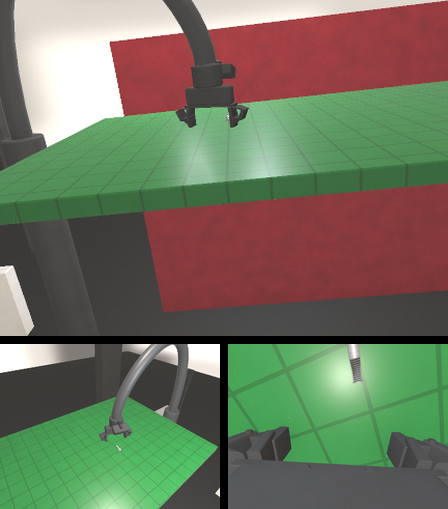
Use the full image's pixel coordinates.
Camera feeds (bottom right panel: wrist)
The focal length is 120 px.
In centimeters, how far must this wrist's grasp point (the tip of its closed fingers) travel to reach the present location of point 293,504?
7.2

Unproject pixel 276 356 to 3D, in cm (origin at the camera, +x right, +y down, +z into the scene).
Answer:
(-4.6, -5.3, 8.9)

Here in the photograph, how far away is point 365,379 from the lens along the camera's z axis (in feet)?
0.302

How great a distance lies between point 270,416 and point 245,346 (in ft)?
0.181

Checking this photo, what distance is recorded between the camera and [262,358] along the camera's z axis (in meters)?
0.090

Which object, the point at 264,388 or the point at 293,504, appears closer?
the point at 293,504

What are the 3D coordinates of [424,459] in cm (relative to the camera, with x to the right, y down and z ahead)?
(4.8, 1.8, 6.5)

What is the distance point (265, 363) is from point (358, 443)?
103mm

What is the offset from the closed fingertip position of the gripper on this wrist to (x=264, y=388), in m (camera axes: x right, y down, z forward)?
(-0.063, -0.045, -0.011)

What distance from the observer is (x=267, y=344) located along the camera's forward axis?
0.283 feet

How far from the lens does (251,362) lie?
9.2 centimetres

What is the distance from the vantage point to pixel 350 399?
9.9 cm

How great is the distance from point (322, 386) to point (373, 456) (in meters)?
0.082

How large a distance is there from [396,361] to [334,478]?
0.296 ft

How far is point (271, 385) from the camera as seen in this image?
0.321 ft

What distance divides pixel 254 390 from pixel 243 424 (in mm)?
37

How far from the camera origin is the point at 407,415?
0.333 ft

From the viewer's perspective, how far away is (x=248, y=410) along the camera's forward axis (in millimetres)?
107

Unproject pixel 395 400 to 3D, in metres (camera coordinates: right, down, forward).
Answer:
(0.047, -0.021, 0.097)

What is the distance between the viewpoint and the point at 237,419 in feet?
0.365

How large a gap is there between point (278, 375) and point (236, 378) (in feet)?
0.117
